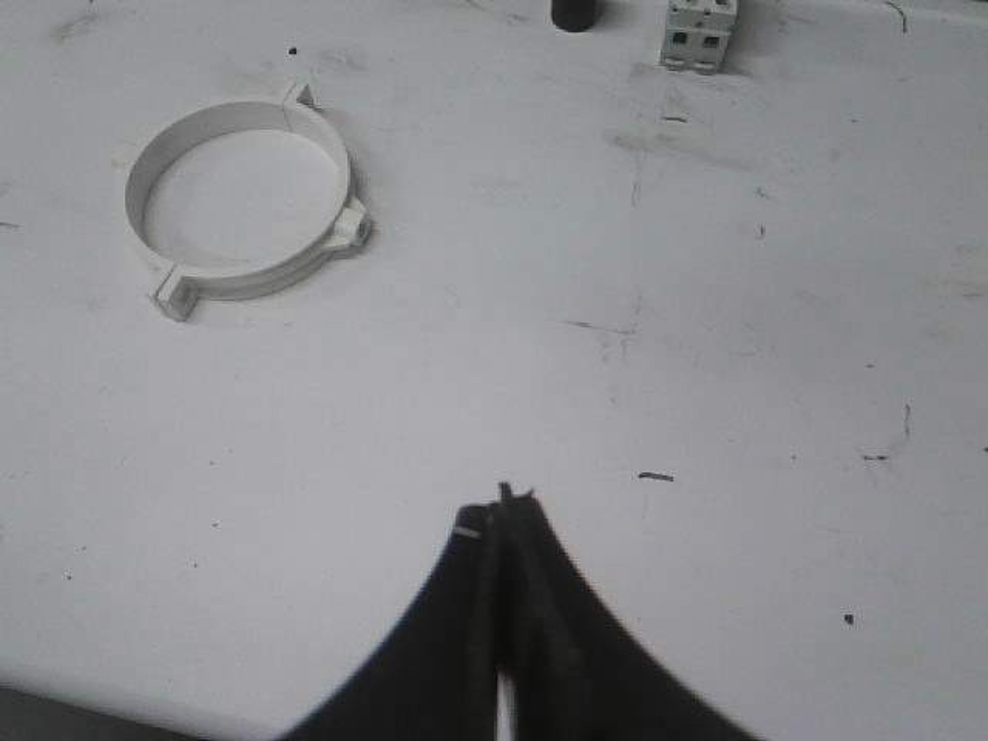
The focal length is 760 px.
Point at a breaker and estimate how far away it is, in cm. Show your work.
Pixel: (698, 23)
Opposite edges: (666, 29), (729, 38)
Size in the image = sqrt((729 - 666)**2 + (38 - 29)**2) = 64 px
Physical size ~ 3.5 cm
Distance = focal length * physical size / size in the image = 760 * 3.5 / 64 = 41.6 cm
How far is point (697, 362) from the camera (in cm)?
36.7
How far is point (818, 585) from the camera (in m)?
0.318
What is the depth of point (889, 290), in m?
0.384
